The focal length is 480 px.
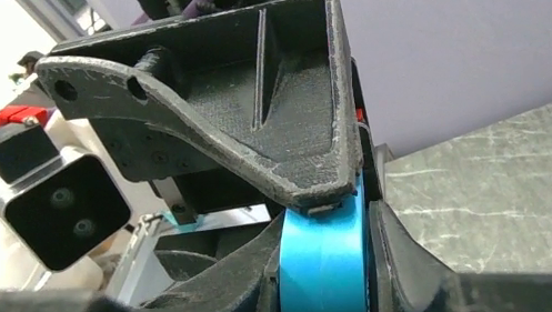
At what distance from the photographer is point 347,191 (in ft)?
0.370

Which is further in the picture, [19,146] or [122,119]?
[19,146]

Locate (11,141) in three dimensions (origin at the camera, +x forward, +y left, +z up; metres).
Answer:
(0.212, 0.103, 0.006)

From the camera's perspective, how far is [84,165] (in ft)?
0.739

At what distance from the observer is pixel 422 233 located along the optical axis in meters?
0.638

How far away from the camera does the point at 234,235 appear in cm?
19.0

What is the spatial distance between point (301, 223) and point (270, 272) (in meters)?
0.018

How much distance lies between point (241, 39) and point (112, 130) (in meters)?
0.056

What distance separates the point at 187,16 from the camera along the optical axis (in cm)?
23.7

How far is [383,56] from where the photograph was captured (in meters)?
0.692

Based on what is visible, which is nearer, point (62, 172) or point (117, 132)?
point (117, 132)

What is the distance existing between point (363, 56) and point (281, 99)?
0.566 metres

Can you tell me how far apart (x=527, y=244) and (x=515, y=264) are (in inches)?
1.17

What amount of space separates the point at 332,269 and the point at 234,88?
0.303 ft

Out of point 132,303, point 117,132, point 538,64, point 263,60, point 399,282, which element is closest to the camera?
point 399,282

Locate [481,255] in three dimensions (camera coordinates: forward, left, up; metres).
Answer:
(0.558, -0.250, -0.123)

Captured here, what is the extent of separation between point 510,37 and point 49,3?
64.2cm

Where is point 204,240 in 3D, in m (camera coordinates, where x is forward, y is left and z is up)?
(0.201, 0.027, -0.034)

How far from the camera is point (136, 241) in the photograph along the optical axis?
3.506 feet

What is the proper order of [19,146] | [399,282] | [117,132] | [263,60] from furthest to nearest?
[19,146] → [117,132] → [263,60] → [399,282]

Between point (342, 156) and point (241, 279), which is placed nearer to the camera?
point (241, 279)

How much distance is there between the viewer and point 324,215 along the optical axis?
0.111 m

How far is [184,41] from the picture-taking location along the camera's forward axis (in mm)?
184
